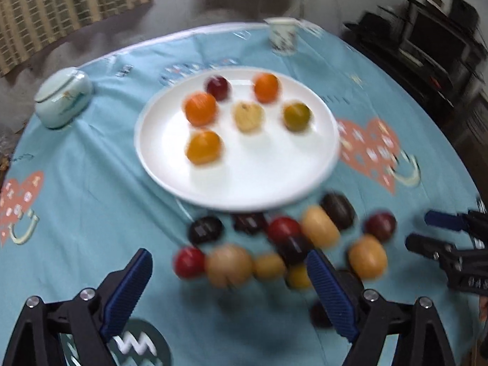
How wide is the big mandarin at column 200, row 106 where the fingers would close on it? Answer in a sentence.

I'd put it at 0.045 m.

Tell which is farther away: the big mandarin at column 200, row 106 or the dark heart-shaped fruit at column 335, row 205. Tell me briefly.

The big mandarin, I'd say.

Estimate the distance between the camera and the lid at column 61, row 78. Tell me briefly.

0.282 m.

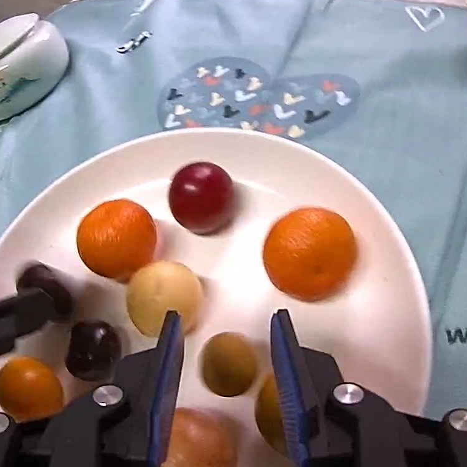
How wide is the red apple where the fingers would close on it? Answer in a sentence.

I'd put it at 0.036 m.

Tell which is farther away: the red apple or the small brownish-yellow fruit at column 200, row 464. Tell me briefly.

The red apple, I'd say.

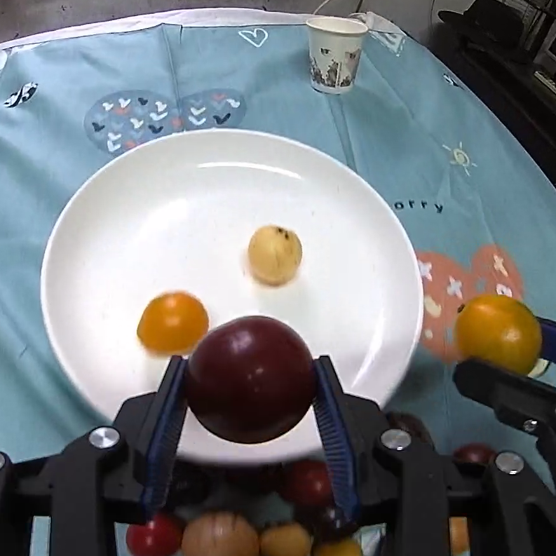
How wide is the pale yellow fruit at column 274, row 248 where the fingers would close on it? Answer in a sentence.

I'd put it at 0.036 m.

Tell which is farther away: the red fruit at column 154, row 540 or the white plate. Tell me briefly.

The white plate, I'd say.

